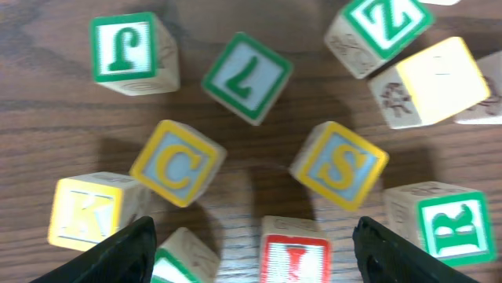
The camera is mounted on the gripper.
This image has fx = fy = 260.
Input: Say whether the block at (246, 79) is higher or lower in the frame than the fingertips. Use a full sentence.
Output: The block at (246, 79) is higher in the frame.
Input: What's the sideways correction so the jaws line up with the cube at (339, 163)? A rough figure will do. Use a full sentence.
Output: Laterally, the cube at (339, 163) lies away from the gripper tips by 4 cm to the right.
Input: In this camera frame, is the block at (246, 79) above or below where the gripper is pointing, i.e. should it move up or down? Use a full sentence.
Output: For the jaws to point directly at the block at (246, 79), the camera frame direction is up.
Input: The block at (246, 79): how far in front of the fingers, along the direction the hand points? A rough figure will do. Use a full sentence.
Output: The approach-axis offset between the TCP and the block at (246, 79) is 4 cm.
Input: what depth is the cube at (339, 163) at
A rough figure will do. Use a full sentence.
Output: The cube at (339, 163) has a depth from the camera of 11 cm.
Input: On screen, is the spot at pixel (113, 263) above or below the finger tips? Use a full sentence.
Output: In the frame, the spot at pixel (113, 263) is below the finger tips.
